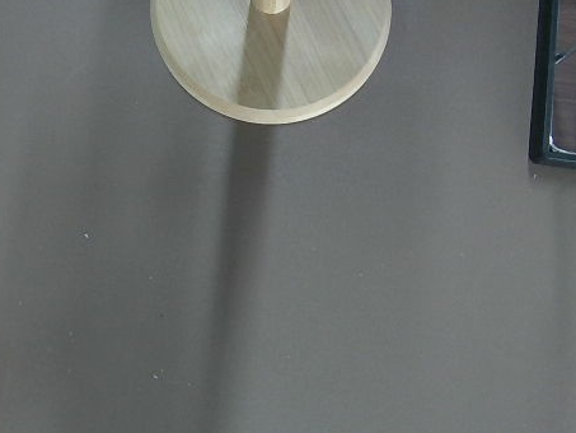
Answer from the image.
Input: Work out how far the point at (x=516, y=376) is from the camera's viewpoint. Reply in plain English.
Output: The point at (x=516, y=376) sits about 0.351 m away.
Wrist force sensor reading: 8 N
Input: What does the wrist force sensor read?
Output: 8 N
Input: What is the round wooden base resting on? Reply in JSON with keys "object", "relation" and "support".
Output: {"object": "round wooden base", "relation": "on", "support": "grey surface"}
Input: Give me the depth of the point at (x=243, y=299). Reply in plain English.
Output: That's 0.348 m.
Input: How far do you reckon the wooden stand at (x=270, y=14) is from the point at (x=202, y=386)? Reply in plain English.
Output: Just about 0.228 m.
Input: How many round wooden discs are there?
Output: There is one round wooden disc.
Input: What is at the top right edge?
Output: Part of a dark-framed object
Input: What is the depth value of the wooden stand at (x=270, y=14)? Reply in plain English.
Output: Maybe 0.364 m.
